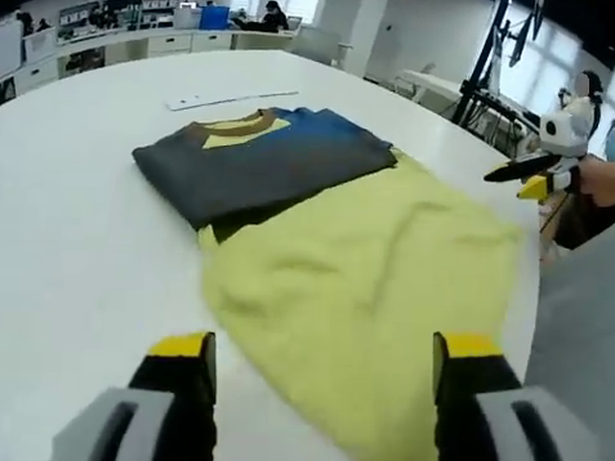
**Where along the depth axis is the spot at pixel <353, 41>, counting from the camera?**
Estimated at 333.5 cm.

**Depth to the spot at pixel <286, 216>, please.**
Estimated at 23.9 cm.

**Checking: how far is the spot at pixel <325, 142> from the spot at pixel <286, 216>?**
roughly 16.0 cm

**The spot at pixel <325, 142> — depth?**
35.2 cm, roughly.

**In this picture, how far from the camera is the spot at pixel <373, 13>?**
That's 312.0 cm.

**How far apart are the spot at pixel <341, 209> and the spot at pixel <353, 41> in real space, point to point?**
I'd say 421.5 cm.

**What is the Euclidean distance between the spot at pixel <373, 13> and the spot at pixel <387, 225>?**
About 449.0 cm, straight-line.

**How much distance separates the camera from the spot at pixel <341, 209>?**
26.2 cm or so.

